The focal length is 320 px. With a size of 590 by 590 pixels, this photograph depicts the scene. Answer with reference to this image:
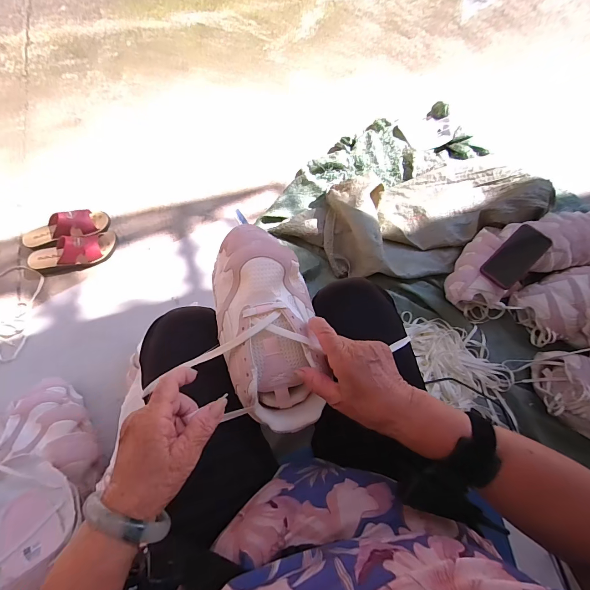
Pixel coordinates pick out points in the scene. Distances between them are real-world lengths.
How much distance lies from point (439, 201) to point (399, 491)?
2.886ft

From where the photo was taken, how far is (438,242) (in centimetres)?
93.7

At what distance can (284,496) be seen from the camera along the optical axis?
325 millimetres

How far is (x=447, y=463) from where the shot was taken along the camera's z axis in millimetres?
287

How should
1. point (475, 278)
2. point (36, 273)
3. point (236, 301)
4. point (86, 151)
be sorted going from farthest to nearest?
point (86, 151)
point (36, 273)
point (475, 278)
point (236, 301)

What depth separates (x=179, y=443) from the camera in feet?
0.867

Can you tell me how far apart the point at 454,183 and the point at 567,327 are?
49.5 cm

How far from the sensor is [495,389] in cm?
79.4

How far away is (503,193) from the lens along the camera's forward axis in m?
0.927

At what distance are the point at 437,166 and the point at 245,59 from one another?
2.977 ft

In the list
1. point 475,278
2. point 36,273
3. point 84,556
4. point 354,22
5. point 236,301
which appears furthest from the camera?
point 354,22

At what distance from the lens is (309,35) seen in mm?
1403

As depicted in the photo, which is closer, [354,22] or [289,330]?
[289,330]

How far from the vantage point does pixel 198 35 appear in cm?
136.5

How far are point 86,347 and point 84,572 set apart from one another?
0.740 metres

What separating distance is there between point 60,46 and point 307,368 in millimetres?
1745

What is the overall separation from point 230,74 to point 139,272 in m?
0.913

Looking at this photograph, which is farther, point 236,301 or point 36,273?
point 36,273

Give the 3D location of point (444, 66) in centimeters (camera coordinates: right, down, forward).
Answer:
(60.8, -93.3, 132.1)

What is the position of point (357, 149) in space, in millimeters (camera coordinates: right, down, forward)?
(210, -491, 1095)

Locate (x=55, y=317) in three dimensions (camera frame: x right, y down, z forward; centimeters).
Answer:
(-62.3, 6.0, 84.2)

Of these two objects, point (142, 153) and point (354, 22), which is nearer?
point (142, 153)

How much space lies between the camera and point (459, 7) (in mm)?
1504
